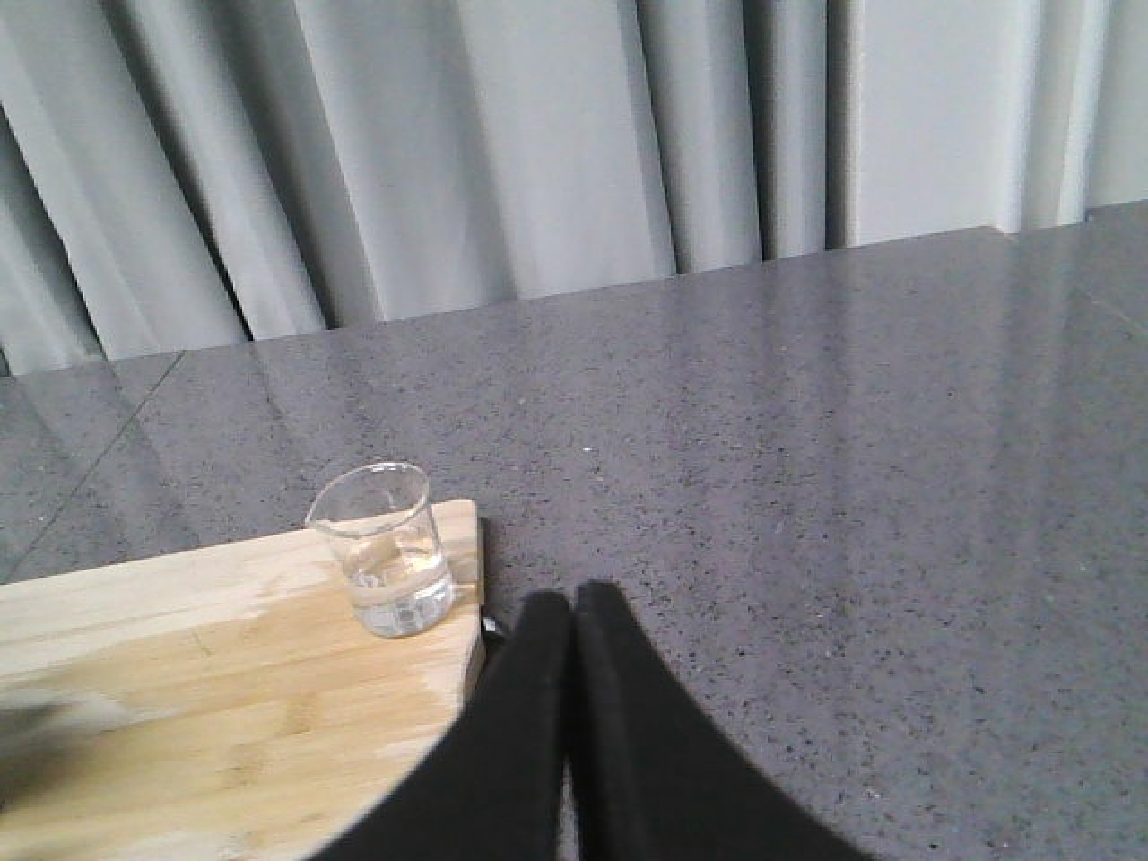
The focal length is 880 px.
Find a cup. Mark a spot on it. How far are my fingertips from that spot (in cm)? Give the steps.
Where the fingertips would meet: pixel (586, 650), depth ~ 11.7 cm
Cup: pixel (372, 515), depth ~ 37.4 cm
Forward = object depth - fingertip depth = 37.4 - 11.7 = 25.7 cm
Right of the fingertips ~ -9.0 cm
Down from the fingertips ~ 1.2 cm
Total distance = sqrt(forward**2 + right**2 + down**2) = sqrt(25.7**2 + (-9.0)**2 + 1.2**2) = 27.3 cm
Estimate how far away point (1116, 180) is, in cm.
70.9
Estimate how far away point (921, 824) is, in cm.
29.1
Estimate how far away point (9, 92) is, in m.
0.634
